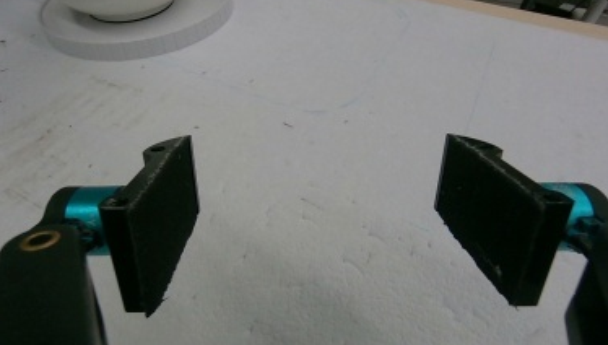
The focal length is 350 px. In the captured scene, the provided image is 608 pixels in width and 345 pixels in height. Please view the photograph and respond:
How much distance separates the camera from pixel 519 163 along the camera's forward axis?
20.3 centimetres

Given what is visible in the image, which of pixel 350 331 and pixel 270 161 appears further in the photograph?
pixel 270 161

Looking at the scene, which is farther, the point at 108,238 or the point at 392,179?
the point at 392,179

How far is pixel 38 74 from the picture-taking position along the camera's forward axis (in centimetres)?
25.7

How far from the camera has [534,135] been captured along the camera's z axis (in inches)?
8.59

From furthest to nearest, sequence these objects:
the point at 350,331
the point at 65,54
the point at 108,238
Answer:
the point at 65,54 → the point at 350,331 → the point at 108,238

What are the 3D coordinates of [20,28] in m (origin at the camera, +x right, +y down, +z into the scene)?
(-0.253, -0.128, 0.303)

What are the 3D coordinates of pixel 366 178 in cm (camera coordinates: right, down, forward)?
(3.4, 0.3, 19.4)

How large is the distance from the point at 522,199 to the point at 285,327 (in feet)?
0.331

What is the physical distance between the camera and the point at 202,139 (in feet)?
0.697

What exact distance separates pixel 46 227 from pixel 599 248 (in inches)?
4.35

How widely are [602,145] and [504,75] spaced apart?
0.077m

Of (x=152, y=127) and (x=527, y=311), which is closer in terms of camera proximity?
(x=527, y=311)

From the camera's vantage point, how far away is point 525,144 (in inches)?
8.39

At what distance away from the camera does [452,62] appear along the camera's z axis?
0.270 m

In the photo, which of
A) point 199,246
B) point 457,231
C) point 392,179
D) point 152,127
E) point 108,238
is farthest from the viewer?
point 152,127

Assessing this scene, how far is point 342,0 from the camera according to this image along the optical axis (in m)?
0.339

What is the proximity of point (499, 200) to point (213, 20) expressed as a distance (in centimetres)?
28.0

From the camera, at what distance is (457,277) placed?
157 millimetres

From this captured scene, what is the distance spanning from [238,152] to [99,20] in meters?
0.192

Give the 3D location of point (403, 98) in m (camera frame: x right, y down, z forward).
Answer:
(0.067, -0.050, 0.241)

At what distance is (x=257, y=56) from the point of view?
10.80 inches

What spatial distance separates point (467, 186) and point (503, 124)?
15.3 centimetres
